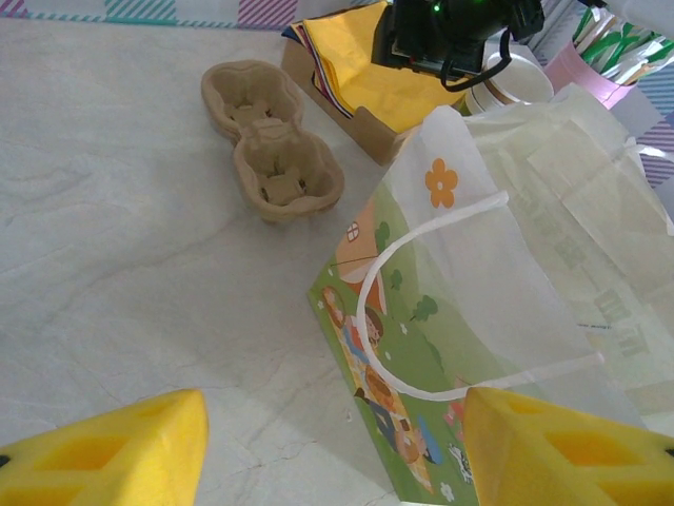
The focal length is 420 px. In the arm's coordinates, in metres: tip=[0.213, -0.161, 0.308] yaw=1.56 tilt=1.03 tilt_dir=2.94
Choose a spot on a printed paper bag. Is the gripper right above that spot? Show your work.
Printed paper bag: at (474, 264)
Spot straight below the gripper: (224, 478)
Offset right in the picture ≈ 0.086 m
Offset up in the picture ≈ 0.080 m
Picture right, in the arm's axes = (cos(yaw), sin(yaw)) = (cos(1.56), sin(1.56)) = (0.011, 1.000)
Picture up, in the arm's axes = (-sin(yaw), cos(yaw)) = (-1.000, 0.011)
Move = offset right × picture right + offset up × picture up = 0.086 × (0.011, 1.000) + 0.080 × (-1.000, 0.011) = (-0.079, 0.087) m
New position = tip + move = (0.213, -0.161) + (-0.079, 0.087) = (0.134, -0.074) m
Length of the move = √((-0.079)² + 0.087²) = 0.118 m
Lined up (within 0.02 m)? 0.118 ≥ 0.02, so no
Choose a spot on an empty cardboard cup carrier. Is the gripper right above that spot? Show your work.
Empty cardboard cup carrier: at (271, 142)
Spot straight below the gripper: (224, 478)
Offset right in the picture ≈ 0.003 m
Offset up in the picture ≈ 0.313 m
Picture right, in the arm's axes = (cos(yaw), sin(yaw)) = (cos(1.56), sin(1.56)) = (0.011, 1.000)
Picture up, in the arm's axes = (-sin(yaw), cos(yaw)) = (-1.000, 0.011)
Move = offset right × picture right + offset up × picture up = 0.003 × (0.011, 1.000) + 0.313 × (-1.000, 0.011) = (-0.313, 0.006) m
New position = tip + move = (0.213, -0.161) + (-0.313, 0.006) = (-0.100, -0.155) m
Length of the move = √((-0.313)² + 0.006²) = 0.313 m
Lined up (within 0.02 m)? 0.313 ≥ 0.02, so no
